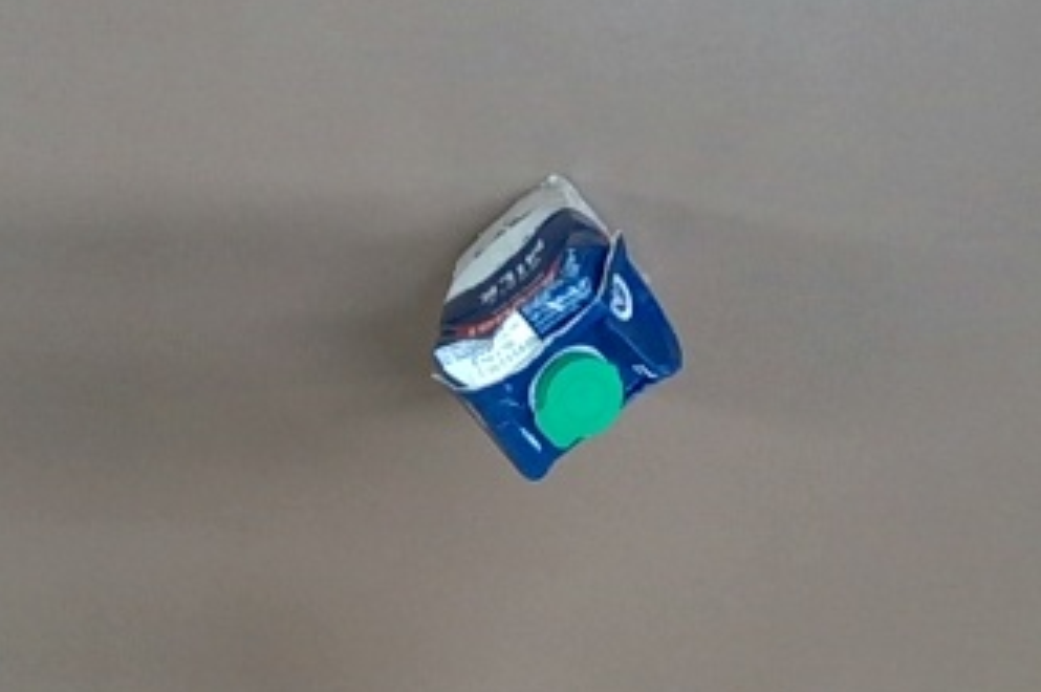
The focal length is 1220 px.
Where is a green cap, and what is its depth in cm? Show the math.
Location: (580, 394)
Edge pixels: (541, 431), (608, 364)
Apparent size = √((608 − 541)² + (431 − 364)²) = 95 px
Real size ≈ 3.4 cm
Depth = focal length × real size / apparent size = 1220 × 3.4 / 95 = 43.7 cm
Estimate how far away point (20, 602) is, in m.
0.689
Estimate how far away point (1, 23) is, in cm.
62.5
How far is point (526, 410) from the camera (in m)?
0.444
